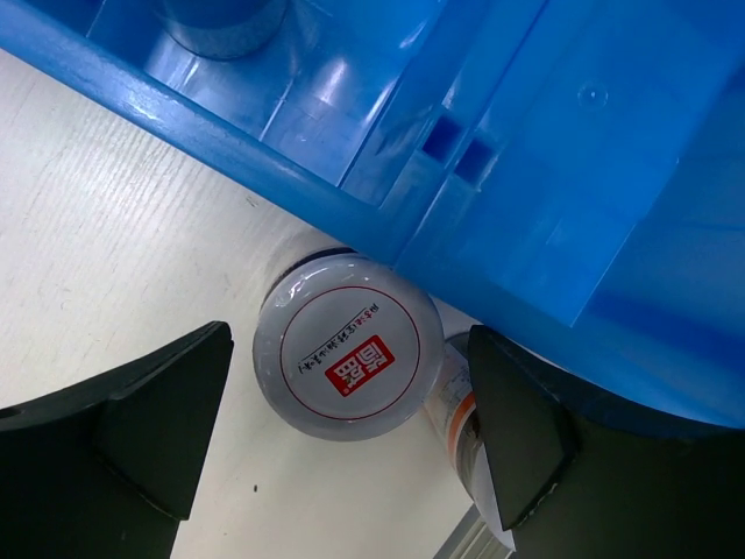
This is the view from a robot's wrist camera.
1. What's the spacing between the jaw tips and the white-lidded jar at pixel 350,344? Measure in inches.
I estimate 0.3 in.
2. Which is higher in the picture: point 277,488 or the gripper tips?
The gripper tips are higher in the picture.
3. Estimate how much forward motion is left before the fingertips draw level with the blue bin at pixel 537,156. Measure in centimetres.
Around 11.9 cm forward.
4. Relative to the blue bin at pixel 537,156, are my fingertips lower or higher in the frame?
The fingertips are lower in the frame.
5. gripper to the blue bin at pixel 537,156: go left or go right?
I'm going with right.
